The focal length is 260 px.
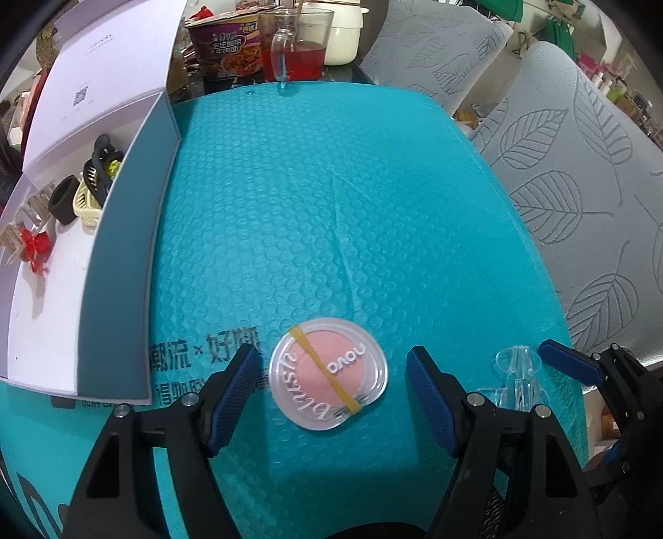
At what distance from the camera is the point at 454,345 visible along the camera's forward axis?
13.2 centimetres

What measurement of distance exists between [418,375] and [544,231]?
28.2 centimetres

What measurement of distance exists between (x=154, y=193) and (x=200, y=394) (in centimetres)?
14.0

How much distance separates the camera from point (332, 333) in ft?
0.39

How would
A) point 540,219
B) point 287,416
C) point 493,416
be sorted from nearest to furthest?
point 493,416, point 287,416, point 540,219

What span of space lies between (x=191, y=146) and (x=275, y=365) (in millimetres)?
196

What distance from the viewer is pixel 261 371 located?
118 millimetres

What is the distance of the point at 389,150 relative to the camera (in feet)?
0.61

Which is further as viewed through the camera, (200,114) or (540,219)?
(540,219)

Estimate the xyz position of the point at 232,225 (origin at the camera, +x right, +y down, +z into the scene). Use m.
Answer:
(-0.061, -0.035, 0.149)

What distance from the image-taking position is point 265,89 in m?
0.21

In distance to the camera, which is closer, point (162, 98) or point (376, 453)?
point (376, 453)

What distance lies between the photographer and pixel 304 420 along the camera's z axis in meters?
0.10

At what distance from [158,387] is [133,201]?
106 millimetres

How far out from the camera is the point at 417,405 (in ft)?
0.39

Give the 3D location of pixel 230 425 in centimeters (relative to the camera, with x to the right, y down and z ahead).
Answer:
(-3.6, 5.1, 7.5)

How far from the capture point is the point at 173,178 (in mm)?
162

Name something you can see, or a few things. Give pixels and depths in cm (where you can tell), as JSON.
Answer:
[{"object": "round clear blush compact", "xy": [329, 374]}, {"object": "noodle cup", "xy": [226, 45]}, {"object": "open white gift box", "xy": [120, 257], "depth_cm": 9.8}, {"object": "teal bubble mailer", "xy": [331, 207], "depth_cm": 16.0}]
